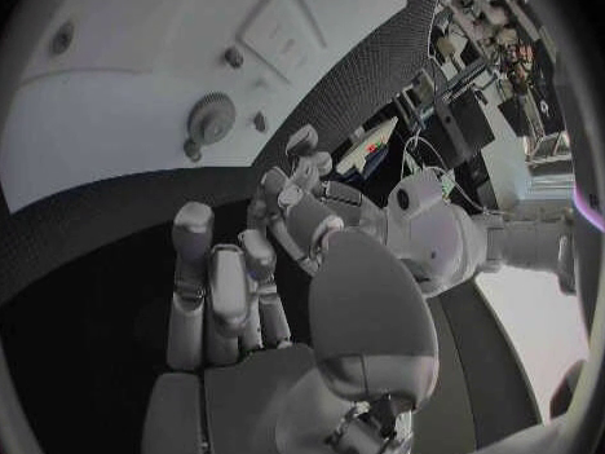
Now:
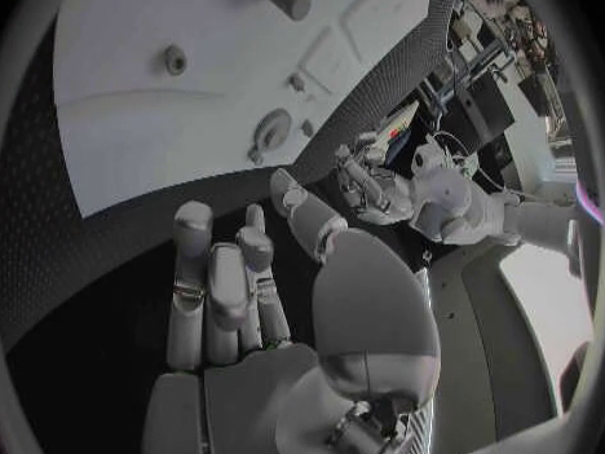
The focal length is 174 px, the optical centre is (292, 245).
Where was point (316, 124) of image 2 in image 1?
[271, 119]
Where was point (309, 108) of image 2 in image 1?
[259, 96]
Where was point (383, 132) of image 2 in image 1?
[360, 146]
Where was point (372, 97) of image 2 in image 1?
[343, 97]
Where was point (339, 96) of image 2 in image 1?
[299, 87]
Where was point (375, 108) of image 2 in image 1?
[347, 110]
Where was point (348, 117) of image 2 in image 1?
[314, 117]
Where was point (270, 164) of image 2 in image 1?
[214, 163]
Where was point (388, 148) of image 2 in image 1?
[365, 163]
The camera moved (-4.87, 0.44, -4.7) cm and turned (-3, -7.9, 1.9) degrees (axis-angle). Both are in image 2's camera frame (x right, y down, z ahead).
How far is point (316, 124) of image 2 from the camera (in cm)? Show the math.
Match in image 1: (271, 119)
Lens distortion: too large to triangulate
Depth ≈ 30.6 cm
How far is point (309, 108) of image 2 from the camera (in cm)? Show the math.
Match in image 1: (259, 96)
Lens distortion: too large to triangulate
Depth ≈ 24.4 cm
